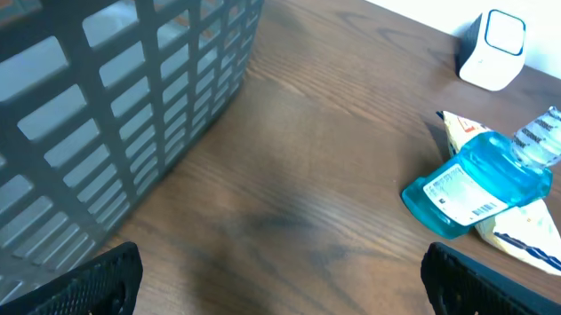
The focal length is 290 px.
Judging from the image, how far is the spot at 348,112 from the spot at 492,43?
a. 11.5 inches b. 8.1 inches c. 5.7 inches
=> a
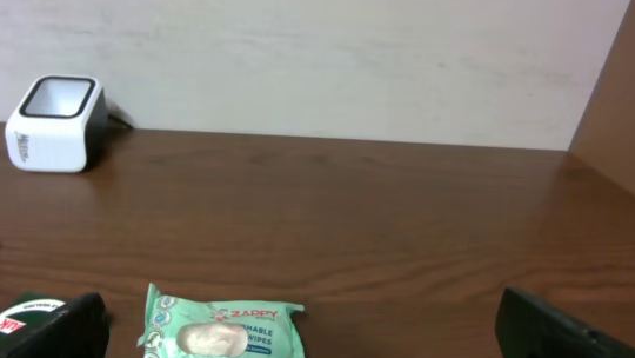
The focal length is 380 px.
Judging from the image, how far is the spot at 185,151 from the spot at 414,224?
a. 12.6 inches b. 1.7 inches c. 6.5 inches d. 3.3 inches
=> a
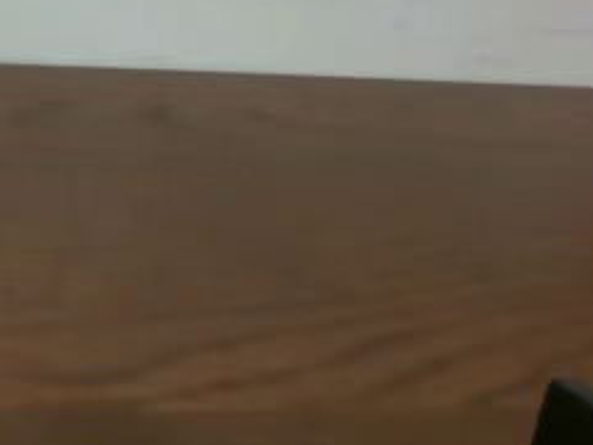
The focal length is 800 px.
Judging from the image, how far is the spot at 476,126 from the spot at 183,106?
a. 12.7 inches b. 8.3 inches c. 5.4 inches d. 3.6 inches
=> b
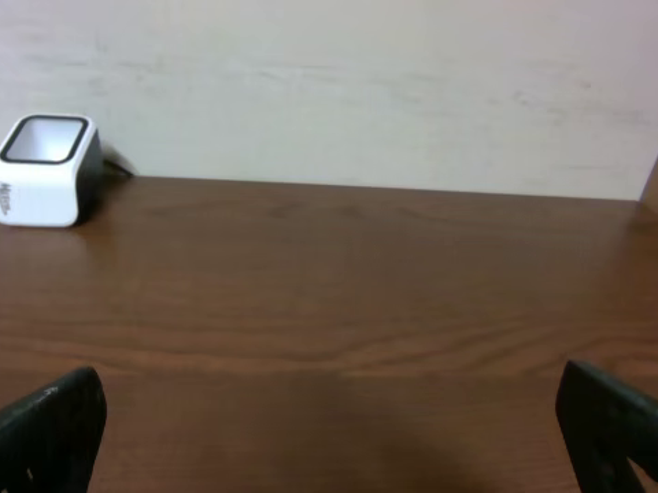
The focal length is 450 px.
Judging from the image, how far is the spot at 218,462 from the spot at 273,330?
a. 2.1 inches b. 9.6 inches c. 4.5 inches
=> c
